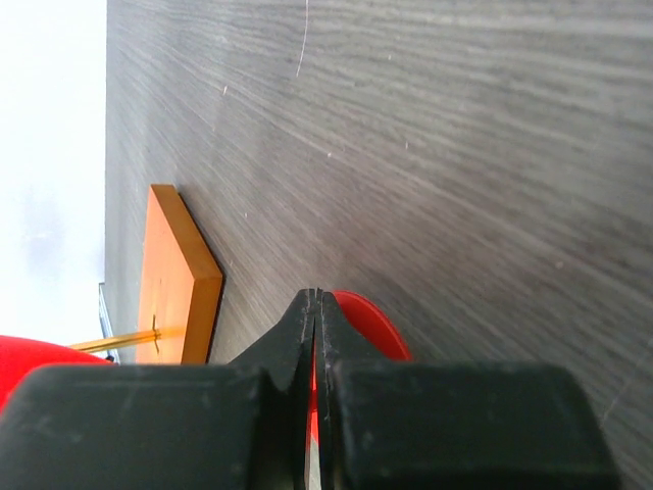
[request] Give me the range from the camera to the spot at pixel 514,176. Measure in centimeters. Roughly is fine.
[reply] 9
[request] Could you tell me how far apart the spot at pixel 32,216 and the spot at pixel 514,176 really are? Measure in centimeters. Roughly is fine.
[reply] 81
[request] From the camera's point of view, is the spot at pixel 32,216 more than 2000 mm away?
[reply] No
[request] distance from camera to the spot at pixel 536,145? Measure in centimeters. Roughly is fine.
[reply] 9
